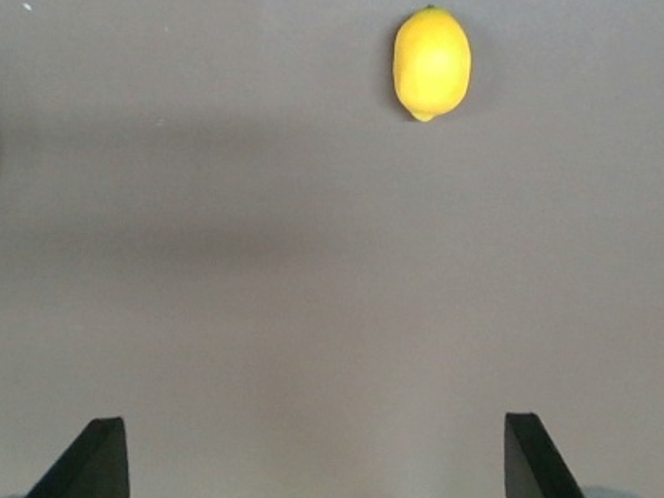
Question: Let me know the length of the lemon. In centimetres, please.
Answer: 8.9 cm.

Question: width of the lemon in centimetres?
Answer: 6.1 cm.

